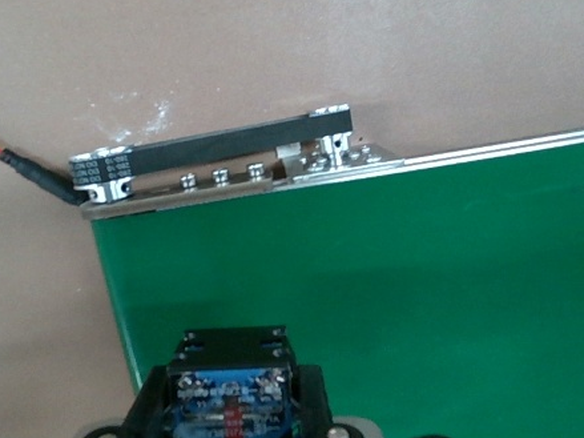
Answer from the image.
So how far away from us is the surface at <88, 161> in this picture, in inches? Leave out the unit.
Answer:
8.0
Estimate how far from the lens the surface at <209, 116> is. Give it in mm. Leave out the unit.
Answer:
268
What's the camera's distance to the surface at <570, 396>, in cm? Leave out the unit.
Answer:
24.1
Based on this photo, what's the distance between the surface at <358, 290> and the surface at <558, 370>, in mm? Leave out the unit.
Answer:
99
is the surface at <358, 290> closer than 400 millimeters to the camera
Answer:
Yes
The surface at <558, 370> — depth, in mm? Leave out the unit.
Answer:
238
